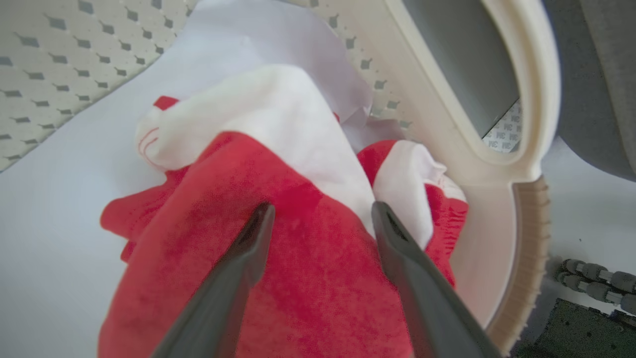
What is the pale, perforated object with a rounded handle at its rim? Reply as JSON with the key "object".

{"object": "basket"}

The spot at pixel <149, 102> is how far from the camera? Round it. Spell it out.

Fifteen centimetres

Now find how far the spot near <50, 209> is from the spot at pixel <566, 129>. Round it. Spell it out.

Forty-seven centimetres

Estimate the camera's range to the spot near <50, 209>. Round it. Spell it out.

Thirteen centimetres

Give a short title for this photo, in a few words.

Red and white fabric in a basket

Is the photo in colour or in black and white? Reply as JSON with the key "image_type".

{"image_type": "colour"}

